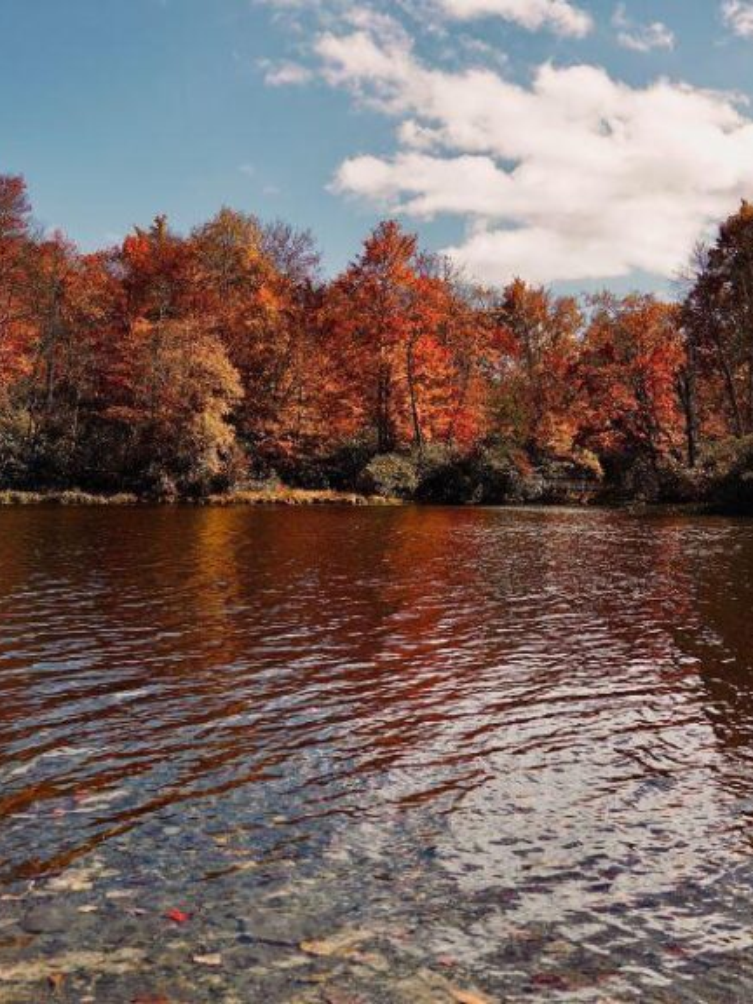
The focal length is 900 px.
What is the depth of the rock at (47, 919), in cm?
542.4
